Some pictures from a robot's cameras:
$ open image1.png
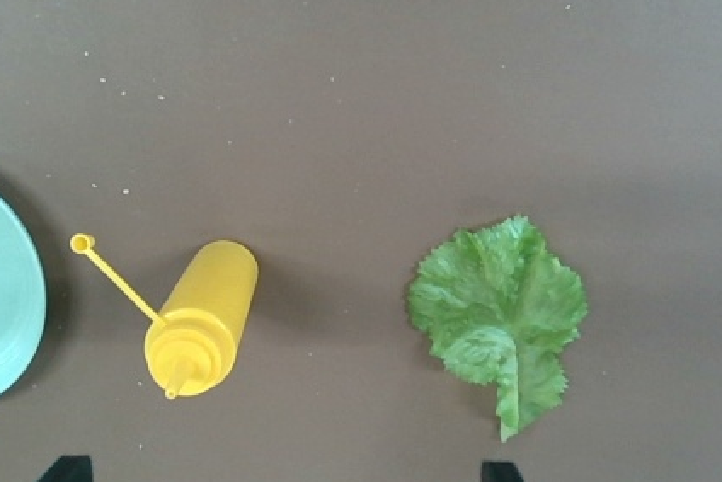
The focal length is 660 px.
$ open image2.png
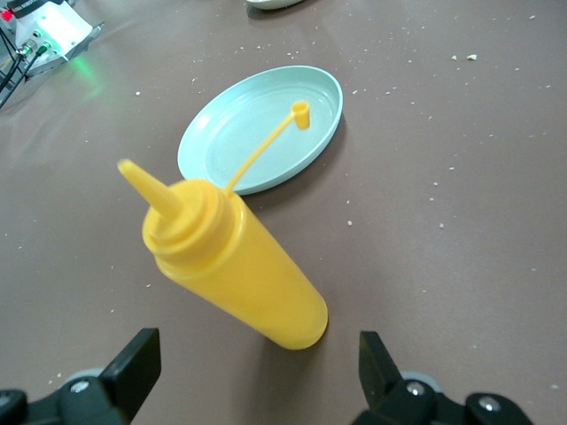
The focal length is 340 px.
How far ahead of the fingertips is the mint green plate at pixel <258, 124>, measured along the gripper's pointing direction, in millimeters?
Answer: Looks like 270 millimetres.
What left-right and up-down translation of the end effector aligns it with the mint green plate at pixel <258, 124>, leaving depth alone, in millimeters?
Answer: Shift it 20 millimetres to the left and 138 millimetres up.
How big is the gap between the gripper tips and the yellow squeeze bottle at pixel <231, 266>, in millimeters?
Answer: It's 44 millimetres.
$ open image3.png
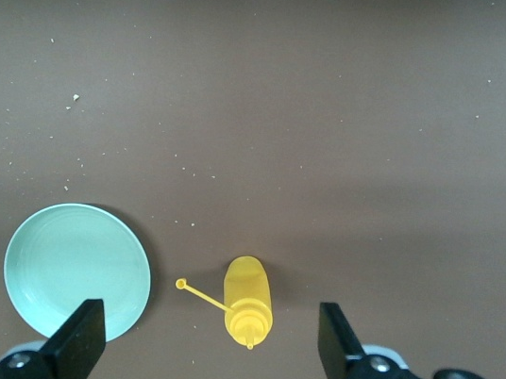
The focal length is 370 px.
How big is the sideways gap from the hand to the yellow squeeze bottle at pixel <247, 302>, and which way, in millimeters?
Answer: About 21 millimetres to the right, I think.
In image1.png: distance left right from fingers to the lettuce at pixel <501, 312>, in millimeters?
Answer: Approximately 132 millimetres to the right.
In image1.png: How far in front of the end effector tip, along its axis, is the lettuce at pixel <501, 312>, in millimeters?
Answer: Roughly 305 millimetres ahead of the tips.
